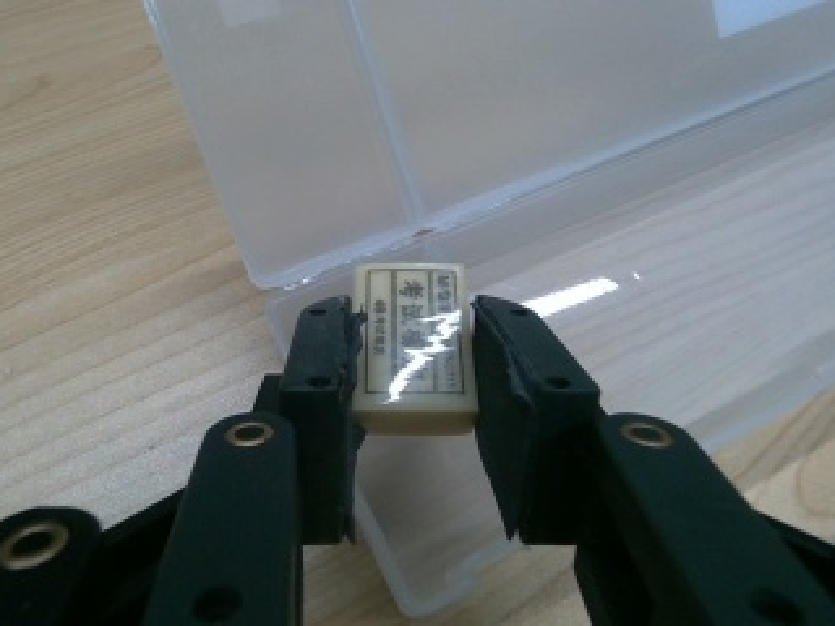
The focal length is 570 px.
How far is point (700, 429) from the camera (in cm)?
12.9
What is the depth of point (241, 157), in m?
0.124
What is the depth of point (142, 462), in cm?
12.7
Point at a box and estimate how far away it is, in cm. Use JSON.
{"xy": [737, 290], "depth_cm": 15.0}
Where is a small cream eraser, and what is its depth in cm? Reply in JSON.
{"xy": [416, 384], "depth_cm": 9.5}
